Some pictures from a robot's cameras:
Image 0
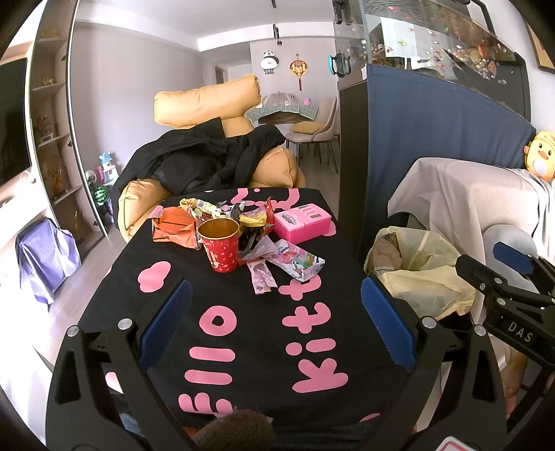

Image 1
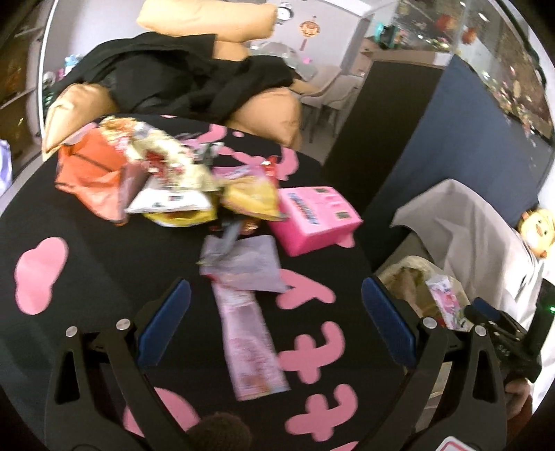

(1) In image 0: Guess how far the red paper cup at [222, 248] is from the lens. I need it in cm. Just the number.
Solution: 34.4
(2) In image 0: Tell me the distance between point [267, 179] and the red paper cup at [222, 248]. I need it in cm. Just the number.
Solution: 45.6
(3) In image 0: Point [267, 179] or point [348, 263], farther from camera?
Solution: point [267, 179]
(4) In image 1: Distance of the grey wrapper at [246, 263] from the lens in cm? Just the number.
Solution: 21.0
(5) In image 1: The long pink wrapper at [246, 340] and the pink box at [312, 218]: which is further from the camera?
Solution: pink box
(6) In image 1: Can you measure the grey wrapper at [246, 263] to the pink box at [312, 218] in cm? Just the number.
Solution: 8.7
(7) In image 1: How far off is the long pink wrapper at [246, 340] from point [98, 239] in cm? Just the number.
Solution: 17.2
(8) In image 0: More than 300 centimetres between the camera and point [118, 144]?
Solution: No
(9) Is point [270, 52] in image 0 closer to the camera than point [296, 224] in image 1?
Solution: No
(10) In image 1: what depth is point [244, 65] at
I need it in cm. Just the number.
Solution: 43.3
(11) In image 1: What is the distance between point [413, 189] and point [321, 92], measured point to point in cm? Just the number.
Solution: 177.6
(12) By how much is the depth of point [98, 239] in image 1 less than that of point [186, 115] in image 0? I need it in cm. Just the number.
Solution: 85.8
